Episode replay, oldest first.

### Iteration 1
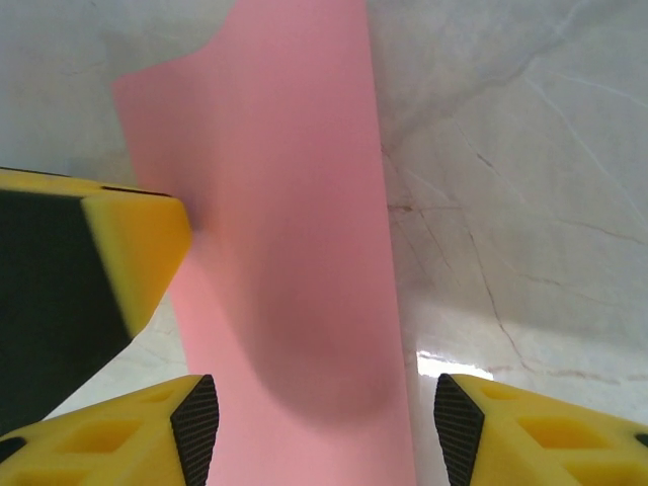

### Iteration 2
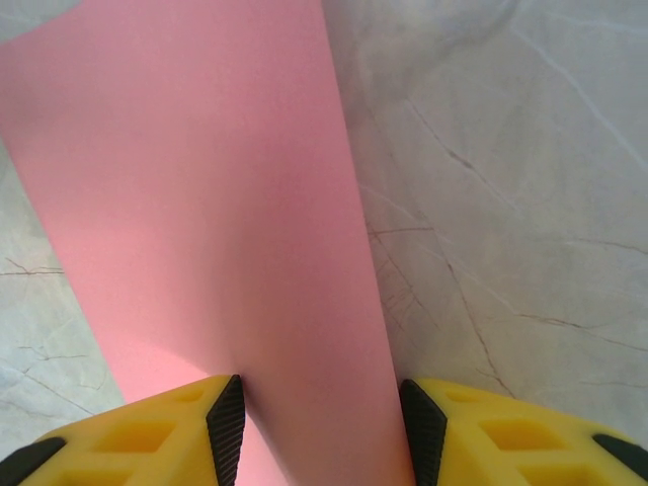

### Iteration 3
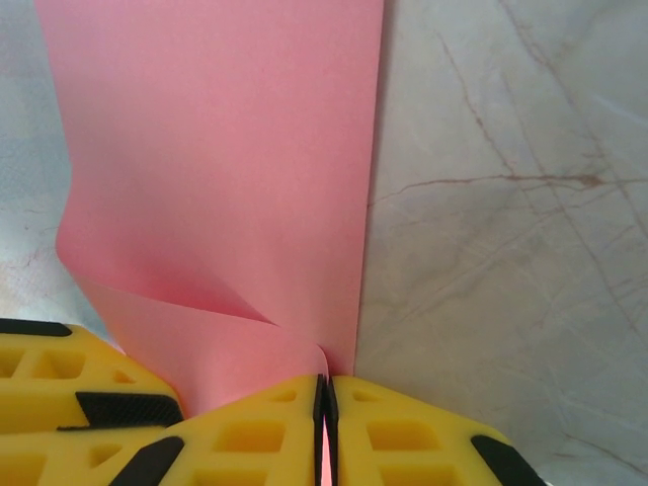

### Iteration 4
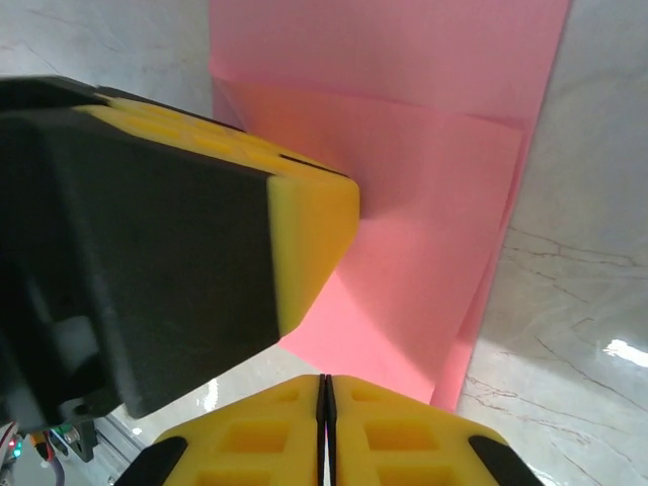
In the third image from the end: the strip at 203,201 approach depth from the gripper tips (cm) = 1.2
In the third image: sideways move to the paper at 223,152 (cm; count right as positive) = -2.2
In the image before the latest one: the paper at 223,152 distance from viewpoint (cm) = 8.4
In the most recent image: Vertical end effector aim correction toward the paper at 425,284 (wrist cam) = up
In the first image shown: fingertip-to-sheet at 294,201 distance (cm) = 5.6
